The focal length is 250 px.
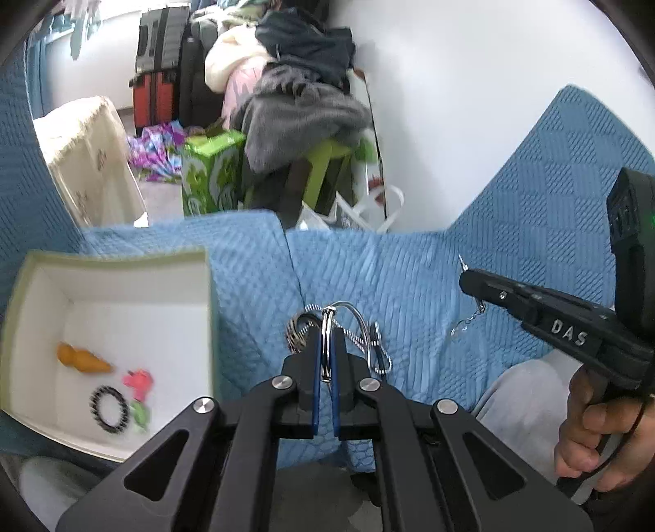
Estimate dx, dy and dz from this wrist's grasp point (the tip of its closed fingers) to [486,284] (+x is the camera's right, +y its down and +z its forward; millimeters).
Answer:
(109, -25, 12)

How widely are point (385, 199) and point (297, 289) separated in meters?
0.589

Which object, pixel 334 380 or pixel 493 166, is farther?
pixel 493 166

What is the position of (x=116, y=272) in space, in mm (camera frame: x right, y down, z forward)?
(-200, 3, 182)

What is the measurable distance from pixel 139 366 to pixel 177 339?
58mm

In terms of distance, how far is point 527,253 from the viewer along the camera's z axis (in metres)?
0.354

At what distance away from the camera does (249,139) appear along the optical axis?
2.068ft

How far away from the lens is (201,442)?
4.7 centimetres

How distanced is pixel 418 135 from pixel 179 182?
3.175 feet

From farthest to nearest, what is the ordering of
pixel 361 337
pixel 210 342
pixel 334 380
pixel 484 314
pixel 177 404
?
pixel 484 314 → pixel 361 337 → pixel 177 404 → pixel 210 342 → pixel 334 380

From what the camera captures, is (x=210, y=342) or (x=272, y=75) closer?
(x=210, y=342)

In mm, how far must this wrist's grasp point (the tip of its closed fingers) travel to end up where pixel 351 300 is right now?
222

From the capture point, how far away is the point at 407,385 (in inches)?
11.61

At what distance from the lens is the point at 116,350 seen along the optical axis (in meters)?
0.206

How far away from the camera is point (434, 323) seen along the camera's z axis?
14.83 inches

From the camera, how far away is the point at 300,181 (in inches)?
29.15

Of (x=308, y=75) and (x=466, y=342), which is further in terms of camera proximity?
(x=308, y=75)

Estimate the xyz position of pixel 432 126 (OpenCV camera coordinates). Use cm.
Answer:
(30.6, -40.7, 58.1)

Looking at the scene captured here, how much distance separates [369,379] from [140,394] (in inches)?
10.13

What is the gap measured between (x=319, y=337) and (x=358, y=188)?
2.433 ft

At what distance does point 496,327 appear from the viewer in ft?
1.326

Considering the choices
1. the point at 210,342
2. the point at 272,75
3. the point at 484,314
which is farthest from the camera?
the point at 272,75

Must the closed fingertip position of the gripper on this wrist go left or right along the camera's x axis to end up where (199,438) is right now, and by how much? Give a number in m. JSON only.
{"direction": "left", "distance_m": 0.032}

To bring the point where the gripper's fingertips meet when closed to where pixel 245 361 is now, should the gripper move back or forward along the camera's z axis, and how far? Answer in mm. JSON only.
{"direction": "forward", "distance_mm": 126}

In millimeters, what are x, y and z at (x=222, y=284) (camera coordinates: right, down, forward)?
(-129, 18, 304)

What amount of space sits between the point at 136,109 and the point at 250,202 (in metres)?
1.020

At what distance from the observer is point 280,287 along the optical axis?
12.77 inches
